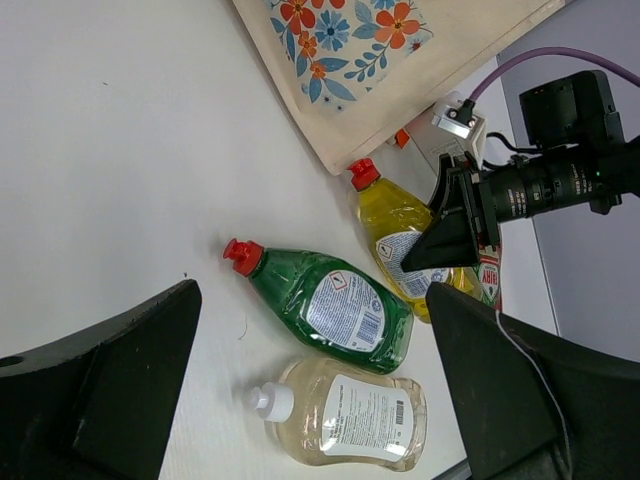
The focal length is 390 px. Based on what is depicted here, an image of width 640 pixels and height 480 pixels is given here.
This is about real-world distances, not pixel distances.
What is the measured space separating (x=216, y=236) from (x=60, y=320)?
13.5 cm

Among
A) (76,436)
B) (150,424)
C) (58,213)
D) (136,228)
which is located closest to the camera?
(76,436)

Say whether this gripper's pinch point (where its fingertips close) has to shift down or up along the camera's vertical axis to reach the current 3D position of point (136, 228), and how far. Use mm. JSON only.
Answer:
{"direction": "up", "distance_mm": 32}

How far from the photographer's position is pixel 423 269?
0.409m

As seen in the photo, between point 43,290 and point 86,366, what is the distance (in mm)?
241

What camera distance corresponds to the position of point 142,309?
0.113 meters

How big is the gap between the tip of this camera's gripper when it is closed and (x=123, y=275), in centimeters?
21.6

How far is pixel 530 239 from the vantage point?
70.8 cm

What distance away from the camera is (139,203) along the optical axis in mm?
320

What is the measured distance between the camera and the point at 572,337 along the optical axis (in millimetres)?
768

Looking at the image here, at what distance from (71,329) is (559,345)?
30.2cm

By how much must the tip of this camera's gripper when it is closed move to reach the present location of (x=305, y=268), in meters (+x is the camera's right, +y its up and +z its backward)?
(-0.013, -0.003, -0.203)

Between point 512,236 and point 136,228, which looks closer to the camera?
point 136,228

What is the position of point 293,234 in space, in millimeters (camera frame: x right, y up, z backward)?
(-29, 9, -403)

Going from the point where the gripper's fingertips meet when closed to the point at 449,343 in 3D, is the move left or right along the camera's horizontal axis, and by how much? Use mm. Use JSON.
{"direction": "right", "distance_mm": 44}

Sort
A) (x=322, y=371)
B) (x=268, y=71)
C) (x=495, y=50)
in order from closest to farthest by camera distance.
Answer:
(x=322, y=371) → (x=495, y=50) → (x=268, y=71)

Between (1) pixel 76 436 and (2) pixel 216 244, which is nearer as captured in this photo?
(1) pixel 76 436

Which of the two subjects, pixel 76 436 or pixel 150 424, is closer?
pixel 76 436

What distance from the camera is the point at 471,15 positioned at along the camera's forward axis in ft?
1.156

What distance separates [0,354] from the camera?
0.251 meters

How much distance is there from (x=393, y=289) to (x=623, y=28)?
0.659 metres

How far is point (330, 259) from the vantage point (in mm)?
377

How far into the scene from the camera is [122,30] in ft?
1.114

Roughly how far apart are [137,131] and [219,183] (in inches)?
3.19

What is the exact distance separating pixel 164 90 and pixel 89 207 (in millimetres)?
129

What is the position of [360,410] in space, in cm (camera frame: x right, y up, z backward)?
(3.5, -15.1, -35.0)

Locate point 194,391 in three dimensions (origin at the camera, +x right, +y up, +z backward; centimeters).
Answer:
(-10.4, -12.1, -31.6)
